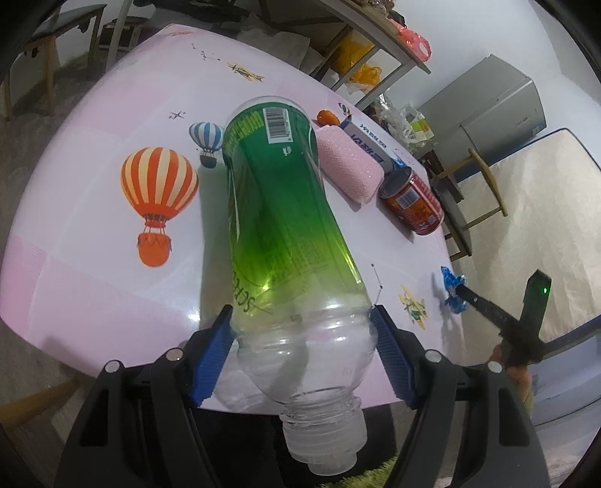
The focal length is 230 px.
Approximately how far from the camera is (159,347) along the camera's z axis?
0.325ft

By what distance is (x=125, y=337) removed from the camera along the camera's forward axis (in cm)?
8.9

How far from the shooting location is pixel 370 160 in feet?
0.896

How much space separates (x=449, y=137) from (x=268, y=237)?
1.943m

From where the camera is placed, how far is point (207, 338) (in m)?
0.085

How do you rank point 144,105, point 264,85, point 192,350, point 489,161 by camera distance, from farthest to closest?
point 489,161 → point 264,85 → point 144,105 → point 192,350

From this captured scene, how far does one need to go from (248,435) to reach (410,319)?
21.7cm

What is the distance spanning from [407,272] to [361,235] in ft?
0.303

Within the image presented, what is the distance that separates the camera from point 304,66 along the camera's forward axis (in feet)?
3.310

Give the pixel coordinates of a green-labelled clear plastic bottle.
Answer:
(281,210)

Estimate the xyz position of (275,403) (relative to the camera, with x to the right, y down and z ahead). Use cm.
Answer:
(-1.6, 9.6, 12.4)

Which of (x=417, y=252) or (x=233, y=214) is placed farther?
(x=417, y=252)

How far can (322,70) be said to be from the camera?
3.970ft

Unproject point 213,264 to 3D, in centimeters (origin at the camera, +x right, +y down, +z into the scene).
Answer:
(-5.5, 0.8, 13.9)

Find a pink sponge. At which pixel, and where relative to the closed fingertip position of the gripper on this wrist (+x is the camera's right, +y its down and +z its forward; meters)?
(347, 165), offset (0.052, -0.131, 0.110)

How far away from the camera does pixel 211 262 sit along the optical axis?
13.8 centimetres

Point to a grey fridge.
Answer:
(499, 109)

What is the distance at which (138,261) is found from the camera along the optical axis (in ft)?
0.357

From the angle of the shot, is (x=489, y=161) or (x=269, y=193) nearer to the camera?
(x=269, y=193)

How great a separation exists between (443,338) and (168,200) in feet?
1.237
